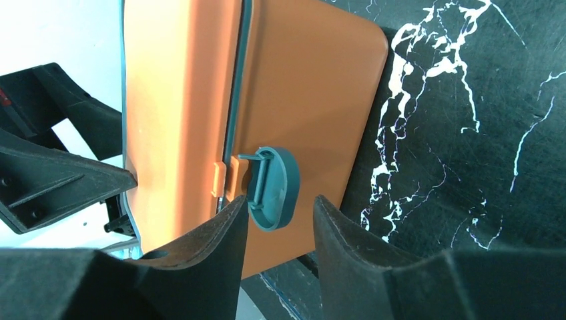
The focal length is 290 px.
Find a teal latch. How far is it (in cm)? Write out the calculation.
Location: (273, 188)
Edge pixels: (265, 146), (281, 227)
Span in the image = sqrt((281 - 265)^2 + (227 - 146)^2) = 83 px
Physical span: about 4.5 cm
Depth = focal length * physical span / span in the image = 290 * 4.5 / 83 = 15.7 cm
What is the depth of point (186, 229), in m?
0.167
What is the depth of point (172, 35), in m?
0.134
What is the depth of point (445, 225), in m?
0.195
